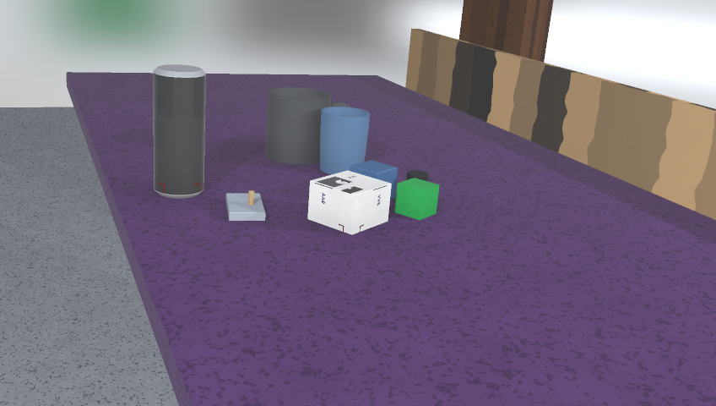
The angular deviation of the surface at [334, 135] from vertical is 2°.
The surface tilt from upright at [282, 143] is 0°.
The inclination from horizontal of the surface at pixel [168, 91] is 90°.
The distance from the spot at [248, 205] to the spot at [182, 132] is 102 millimeters.
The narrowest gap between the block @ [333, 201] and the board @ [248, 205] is 44 millimeters.
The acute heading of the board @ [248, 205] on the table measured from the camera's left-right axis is 78°.
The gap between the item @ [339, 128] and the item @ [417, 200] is 118 millimeters.
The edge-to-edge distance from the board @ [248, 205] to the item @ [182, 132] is 30 millimeters.
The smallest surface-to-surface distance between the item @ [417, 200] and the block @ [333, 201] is 29 millimeters.
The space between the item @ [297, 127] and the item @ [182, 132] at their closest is 149 millimeters.
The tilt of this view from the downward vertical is 72°.
